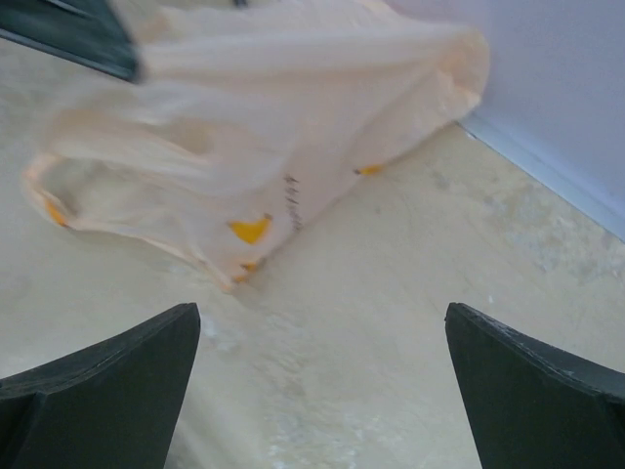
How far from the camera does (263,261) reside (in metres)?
0.44

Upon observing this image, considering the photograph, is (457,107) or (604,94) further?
(457,107)

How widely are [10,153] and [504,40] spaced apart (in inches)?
20.79

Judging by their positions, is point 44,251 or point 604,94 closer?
point 604,94

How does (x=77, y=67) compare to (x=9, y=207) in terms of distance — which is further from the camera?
(x=77, y=67)

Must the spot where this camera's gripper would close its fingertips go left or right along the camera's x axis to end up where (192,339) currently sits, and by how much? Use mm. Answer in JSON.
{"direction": "left", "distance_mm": 43}

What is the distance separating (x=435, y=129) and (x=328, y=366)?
271 millimetres

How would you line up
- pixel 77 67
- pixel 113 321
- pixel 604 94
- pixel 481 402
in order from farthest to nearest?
pixel 77 67 > pixel 113 321 > pixel 604 94 > pixel 481 402

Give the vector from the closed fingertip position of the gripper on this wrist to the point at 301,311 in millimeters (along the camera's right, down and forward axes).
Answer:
(-14, 48, 274)

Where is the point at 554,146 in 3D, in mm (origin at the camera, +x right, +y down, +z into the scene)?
(261, -95, 448)

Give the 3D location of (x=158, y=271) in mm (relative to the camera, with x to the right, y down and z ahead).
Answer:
(-156, 37, 435)

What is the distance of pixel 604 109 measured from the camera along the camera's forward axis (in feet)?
1.23

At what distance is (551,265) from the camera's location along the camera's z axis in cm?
43.4

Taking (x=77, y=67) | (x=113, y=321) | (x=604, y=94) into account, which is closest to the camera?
(x=604, y=94)

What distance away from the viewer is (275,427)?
0.39 m

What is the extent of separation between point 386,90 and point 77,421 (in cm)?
36.9

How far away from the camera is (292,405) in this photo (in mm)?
397

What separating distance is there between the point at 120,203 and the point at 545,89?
0.45 metres

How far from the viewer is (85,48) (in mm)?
222

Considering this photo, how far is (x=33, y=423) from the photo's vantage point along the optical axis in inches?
2.54

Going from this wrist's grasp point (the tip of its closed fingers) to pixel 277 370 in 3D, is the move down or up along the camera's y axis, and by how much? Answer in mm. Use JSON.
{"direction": "down", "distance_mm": 102}

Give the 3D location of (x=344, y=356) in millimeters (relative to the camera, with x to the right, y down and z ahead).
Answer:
(31, 118, 410)

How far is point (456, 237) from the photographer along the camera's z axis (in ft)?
1.45

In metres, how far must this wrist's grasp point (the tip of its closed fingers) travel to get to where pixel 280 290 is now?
0.28

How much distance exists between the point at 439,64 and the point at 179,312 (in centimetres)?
37.0

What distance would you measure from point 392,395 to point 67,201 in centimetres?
38.9

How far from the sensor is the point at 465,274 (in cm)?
43.2
